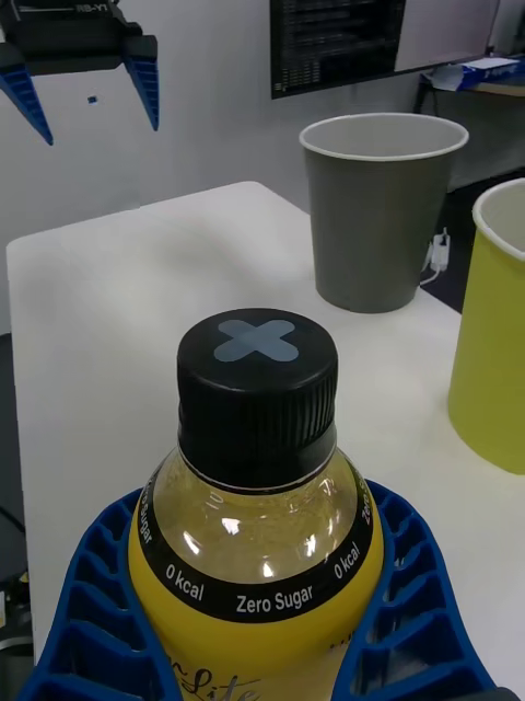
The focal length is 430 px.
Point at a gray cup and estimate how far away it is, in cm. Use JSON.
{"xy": [382, 208], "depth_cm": 51.3}
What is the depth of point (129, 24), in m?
0.446
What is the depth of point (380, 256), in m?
0.563
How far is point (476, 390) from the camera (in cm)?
40.6
